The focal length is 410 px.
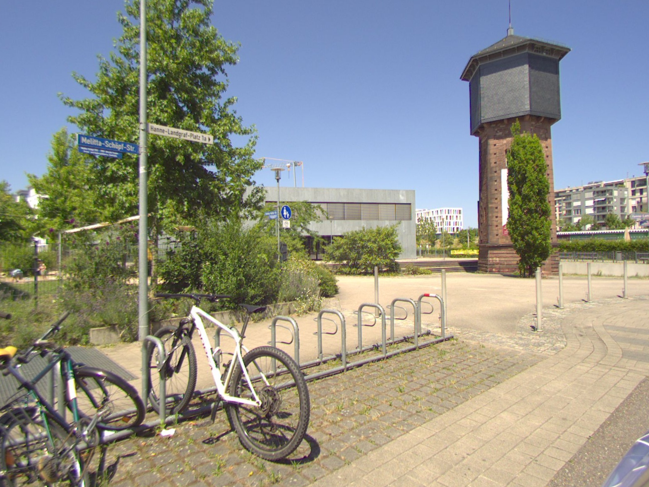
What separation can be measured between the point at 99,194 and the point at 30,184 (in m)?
20.7

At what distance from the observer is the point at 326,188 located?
47782 millimetres

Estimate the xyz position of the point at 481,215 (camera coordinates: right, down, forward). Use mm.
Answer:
(13708, -2372, 35946)

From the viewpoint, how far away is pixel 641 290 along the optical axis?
12254 millimetres

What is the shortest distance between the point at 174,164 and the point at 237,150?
174 centimetres

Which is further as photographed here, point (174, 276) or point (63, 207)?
point (63, 207)

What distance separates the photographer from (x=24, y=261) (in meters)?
19.2

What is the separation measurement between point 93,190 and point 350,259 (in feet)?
48.1

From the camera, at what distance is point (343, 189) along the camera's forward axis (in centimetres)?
4834

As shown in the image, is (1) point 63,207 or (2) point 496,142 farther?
(2) point 496,142

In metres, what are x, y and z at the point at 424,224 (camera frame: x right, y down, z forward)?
(14.29, -2.66, 59.22)

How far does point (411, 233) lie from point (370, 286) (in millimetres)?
36915

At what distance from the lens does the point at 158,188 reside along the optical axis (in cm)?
966

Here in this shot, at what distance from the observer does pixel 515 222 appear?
18.7 metres

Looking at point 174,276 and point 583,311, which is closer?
point 174,276

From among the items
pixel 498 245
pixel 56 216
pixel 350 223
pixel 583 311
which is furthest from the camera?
pixel 350 223

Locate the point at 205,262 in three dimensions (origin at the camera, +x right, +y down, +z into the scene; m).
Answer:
(-2.26, 0.35, 7.81)

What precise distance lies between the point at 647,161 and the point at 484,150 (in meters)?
18.6

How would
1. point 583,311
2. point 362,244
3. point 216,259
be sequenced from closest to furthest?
point 216,259, point 583,311, point 362,244

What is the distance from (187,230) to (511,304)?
7.36 metres

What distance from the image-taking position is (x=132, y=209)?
10662 mm

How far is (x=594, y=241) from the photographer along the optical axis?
47799 millimetres

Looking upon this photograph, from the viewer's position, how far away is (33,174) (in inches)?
1009
